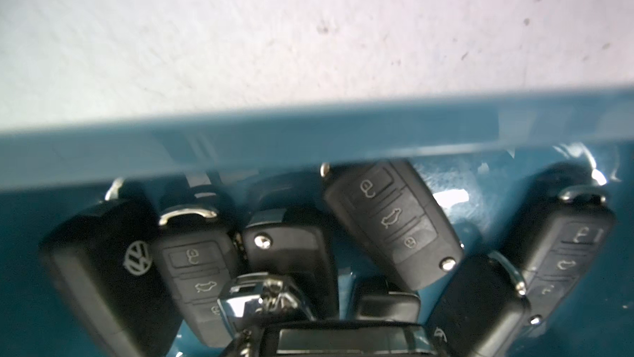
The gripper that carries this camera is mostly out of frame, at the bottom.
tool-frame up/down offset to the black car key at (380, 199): 55 millimeters up
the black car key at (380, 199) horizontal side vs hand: Right
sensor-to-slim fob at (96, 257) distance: 72 millimeters
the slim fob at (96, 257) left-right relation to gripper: Left
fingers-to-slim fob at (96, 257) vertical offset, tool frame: 44 millimeters up
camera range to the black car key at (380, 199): 79 millimeters
